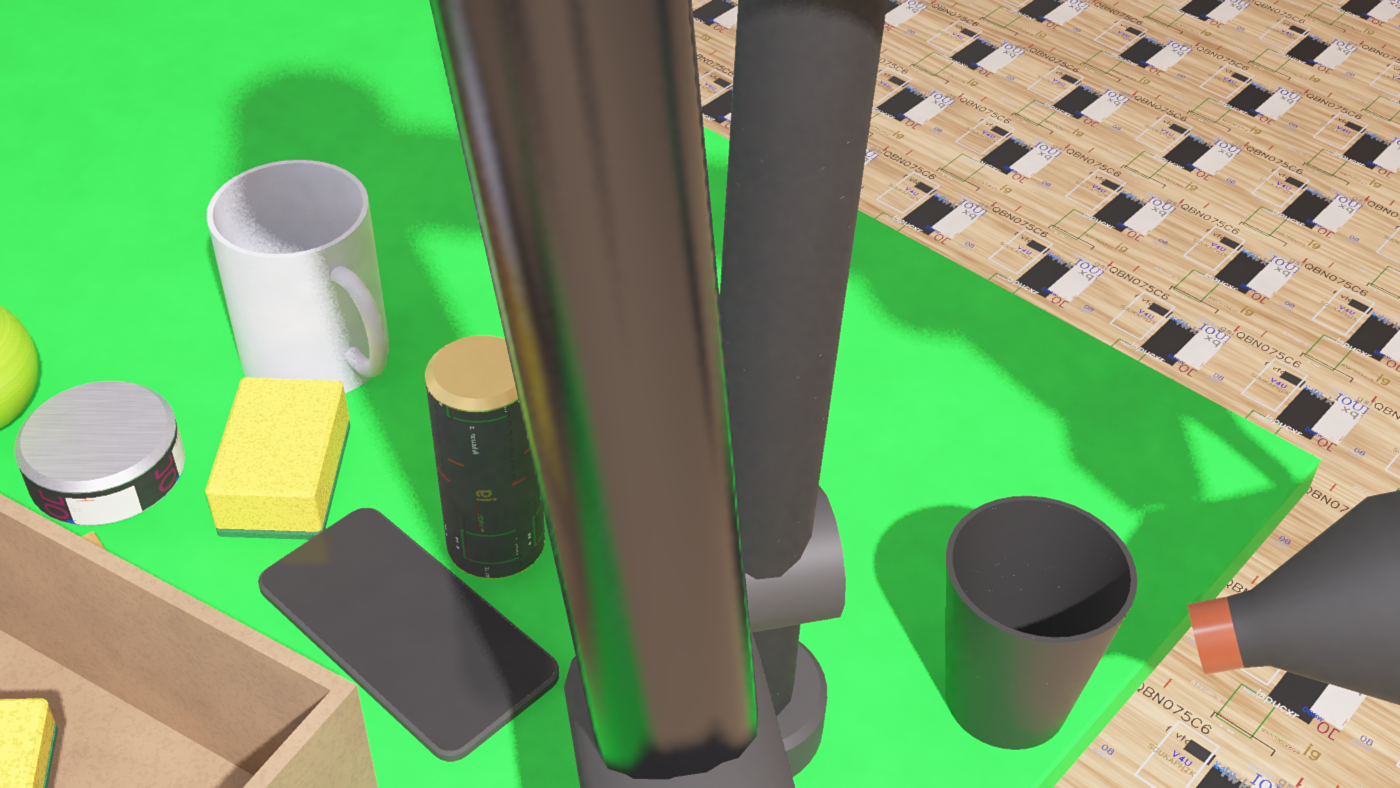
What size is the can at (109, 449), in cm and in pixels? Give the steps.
Physical size ≈ 8.3 cm
Opposite edges: (22, 476), (178, 429)
Size in pixels = sqrt((178 - 22)^2 + (476 - 429)^2) = 163 px
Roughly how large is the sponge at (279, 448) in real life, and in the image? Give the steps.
Physical size ≈ 9.4 cm
Opposite edges: (258, 537), (297, 379)
Size in pixels = sqrt((297 - 258)^2 + (537 - 379)^2) = 163 px
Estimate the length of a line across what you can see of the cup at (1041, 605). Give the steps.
Physical size ≈ 12.1 cm
Opposite edges: (1040, 744), (1042, 497)
Size in pixels = sqrt((1042 - 1040)^2 + (744 - 497)^2) = 247 px
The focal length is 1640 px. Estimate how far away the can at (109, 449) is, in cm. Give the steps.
Depth = focal length * physical size / size in pixels = 1640 * 8.3 / 163 = 83.5 cm
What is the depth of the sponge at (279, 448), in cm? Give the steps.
Depth = focal length * physical size / size in pixels = 1640 * 9.4 / 163 = 94.6 cm
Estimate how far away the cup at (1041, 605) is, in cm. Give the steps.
Depth = focal length * physical size / size in pixels = 1640 * 12.1 / 247 = 80.3 cm
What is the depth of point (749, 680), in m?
0.56
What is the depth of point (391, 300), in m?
1.03
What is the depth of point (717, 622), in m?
0.51
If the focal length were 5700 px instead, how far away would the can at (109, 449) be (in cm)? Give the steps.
Depth = focal length * physical size / size in pixels = 5700 * 8.3 / 163 = 290.2 cm
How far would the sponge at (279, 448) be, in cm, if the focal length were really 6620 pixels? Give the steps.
Depth = focal length * physical size / size in pixels = 6620 * 9.4 / 163 = 381.8 cm
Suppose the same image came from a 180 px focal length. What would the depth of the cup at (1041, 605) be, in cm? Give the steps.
Depth = focal length * physical size / size in pixels = 180 * 12.1 / 247 = 8.8 cm
